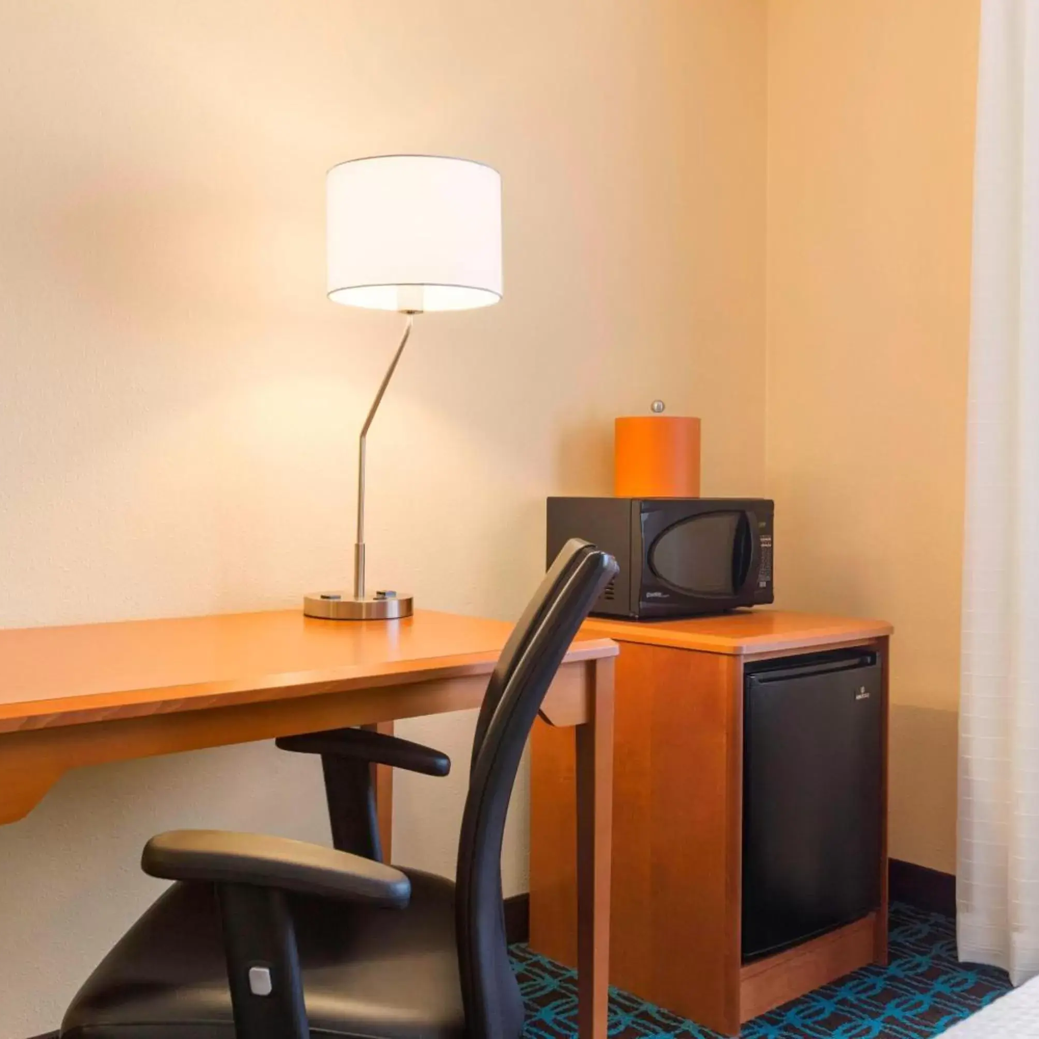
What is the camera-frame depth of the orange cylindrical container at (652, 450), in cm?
243.4
